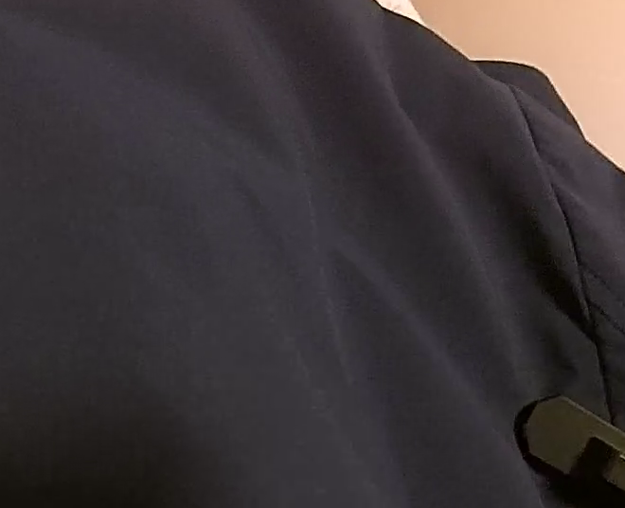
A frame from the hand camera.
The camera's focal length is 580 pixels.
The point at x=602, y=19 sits 0.971 m from the camera.
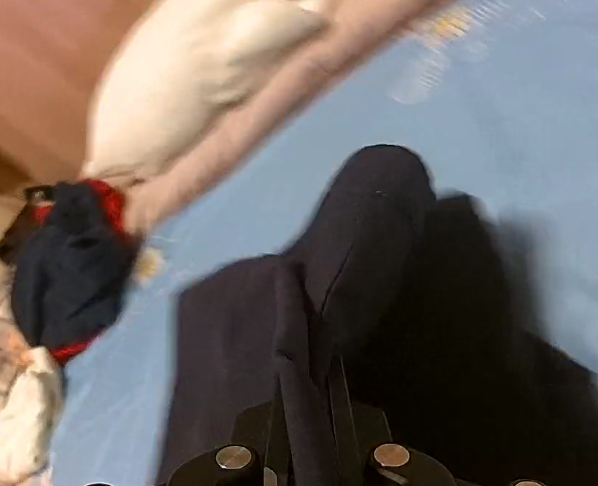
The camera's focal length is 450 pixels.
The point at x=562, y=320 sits 0.189 m from the camera.
